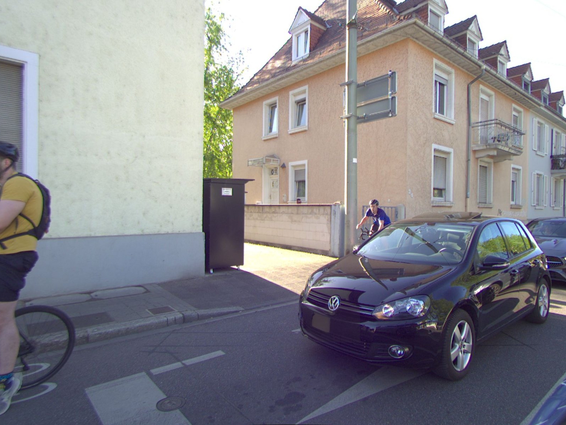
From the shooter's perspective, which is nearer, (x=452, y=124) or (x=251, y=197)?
(x=452, y=124)

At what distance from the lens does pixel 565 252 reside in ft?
23.1

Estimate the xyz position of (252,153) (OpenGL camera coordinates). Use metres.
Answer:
(-1.70, 3.16, -19.44)

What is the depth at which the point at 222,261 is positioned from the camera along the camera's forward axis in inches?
300

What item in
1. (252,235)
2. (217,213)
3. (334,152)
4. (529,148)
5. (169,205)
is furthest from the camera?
(529,148)

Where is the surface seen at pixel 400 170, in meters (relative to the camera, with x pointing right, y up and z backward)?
(4.13, 1.41, -12.24)

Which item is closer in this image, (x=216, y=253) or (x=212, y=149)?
(x=216, y=253)

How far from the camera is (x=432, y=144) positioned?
42.6 feet

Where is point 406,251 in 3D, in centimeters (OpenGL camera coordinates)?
(189, -58, -532)

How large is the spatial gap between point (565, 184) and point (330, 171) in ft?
67.7

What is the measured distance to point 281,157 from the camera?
17394mm

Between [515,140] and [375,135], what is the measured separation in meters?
7.54

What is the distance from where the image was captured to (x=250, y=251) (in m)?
10.5

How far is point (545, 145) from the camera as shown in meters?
21.9

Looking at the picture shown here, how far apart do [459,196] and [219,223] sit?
36.6 feet

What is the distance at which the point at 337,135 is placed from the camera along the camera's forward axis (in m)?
14.5

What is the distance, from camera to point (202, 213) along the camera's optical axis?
301 inches

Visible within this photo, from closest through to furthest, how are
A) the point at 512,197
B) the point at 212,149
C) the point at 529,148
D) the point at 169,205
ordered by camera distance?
the point at 169,205 → the point at 512,197 → the point at 529,148 → the point at 212,149

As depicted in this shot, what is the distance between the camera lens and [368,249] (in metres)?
4.54

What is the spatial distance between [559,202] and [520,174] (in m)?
8.28

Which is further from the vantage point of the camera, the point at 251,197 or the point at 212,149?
the point at 212,149

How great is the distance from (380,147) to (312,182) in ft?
12.3

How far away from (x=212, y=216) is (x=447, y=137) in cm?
1052
